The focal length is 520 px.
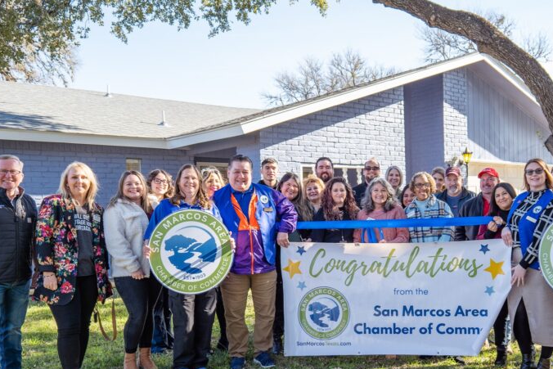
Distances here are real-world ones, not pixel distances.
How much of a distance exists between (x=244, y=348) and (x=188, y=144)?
23.3 feet

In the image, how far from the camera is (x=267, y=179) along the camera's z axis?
228 inches

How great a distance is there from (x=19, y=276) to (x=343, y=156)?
8139 millimetres

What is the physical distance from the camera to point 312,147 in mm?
11239

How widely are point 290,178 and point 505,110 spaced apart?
11531mm

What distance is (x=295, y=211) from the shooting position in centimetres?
548

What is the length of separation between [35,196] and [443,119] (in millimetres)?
9548

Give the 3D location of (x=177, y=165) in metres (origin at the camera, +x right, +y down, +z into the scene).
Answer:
(-2.32, -0.44, 12.68)

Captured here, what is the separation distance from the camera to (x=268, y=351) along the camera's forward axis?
5150 millimetres

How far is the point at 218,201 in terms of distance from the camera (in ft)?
16.9

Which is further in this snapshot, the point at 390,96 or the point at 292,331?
the point at 390,96

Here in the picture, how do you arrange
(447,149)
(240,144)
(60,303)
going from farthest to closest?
(447,149) → (240,144) → (60,303)

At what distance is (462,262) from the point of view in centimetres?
495

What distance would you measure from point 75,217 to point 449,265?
136 inches

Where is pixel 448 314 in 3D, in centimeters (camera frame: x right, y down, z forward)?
(168, 127, 495)

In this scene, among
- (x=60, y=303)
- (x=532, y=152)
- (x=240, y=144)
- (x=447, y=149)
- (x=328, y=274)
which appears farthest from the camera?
(x=532, y=152)

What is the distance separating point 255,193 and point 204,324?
1320 millimetres

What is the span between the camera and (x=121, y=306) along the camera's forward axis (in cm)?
882

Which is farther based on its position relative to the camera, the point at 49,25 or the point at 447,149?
the point at 447,149

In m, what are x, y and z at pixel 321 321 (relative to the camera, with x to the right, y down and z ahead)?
(0.46, 1.37, 5.20)

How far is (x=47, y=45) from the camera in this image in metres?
11.6

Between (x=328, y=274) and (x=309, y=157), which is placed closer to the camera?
(x=328, y=274)

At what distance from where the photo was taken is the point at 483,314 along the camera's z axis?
190 inches
